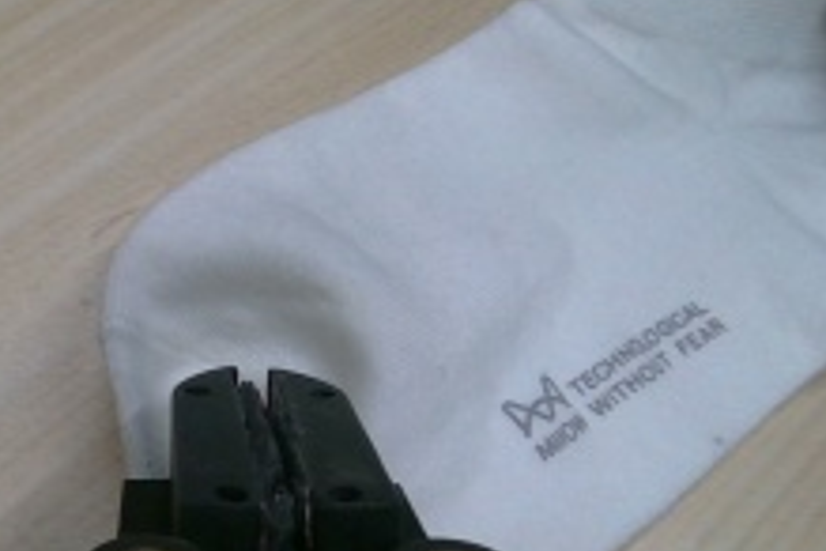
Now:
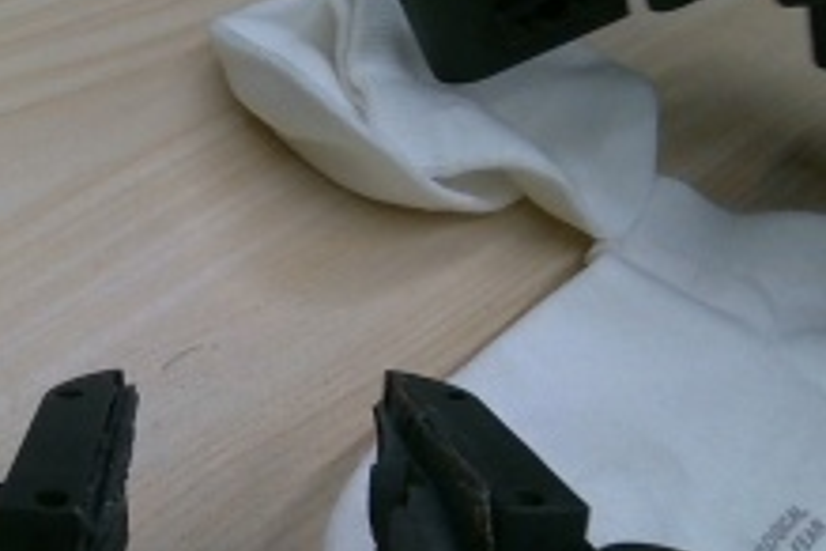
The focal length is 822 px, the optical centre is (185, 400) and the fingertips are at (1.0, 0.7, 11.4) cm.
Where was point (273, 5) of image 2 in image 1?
out of view
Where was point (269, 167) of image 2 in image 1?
out of view
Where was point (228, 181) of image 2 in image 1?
[171, 12]
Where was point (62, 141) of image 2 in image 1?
out of view
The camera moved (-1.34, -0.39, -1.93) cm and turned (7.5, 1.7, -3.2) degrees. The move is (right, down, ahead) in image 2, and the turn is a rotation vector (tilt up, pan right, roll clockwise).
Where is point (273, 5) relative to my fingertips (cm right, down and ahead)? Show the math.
Same point in image 1: out of view, so can't triangulate
Estimated depth ≈ 19.3 cm
Right of the camera = (x - centre x) * depth / focal length = (273 - 185) * 19.3 / 822 = 2.1 cm
Down from the camera = (y - centre y) * depth / focal length = (5 - 400) * 19.3 / 822 = -9.3 cm
From the fingertips = (right, down, depth) - fingertips = (2.1, -9.3, 19.3) - (1.0, 0.7, 11.4) = (1.1, -10.0, 7.9) cm
If I closed now, would that point be between the fingertips? no
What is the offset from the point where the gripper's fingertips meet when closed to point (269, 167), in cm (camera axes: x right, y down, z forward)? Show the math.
Same point in image 1: out of view, so can't triangulate
Estimated depth ≈ 18.4 cm
Right of the camera = (x - centre x) * depth / focal length = (269 - 185) * 18.4 / 822 = 1.9 cm
Down from the camera = (y - centre y) * depth / focal length = (167 - 400) * 18.4 / 822 = -5.2 cm
From the fingertips = (right, down, depth) - fingertips = (1.9, -5.2, 18.4) - (1.0, 0.7, 11.4) = (0.9, -5.9, 7.0) cm
If I closed now, would that point be between the fingertips? no
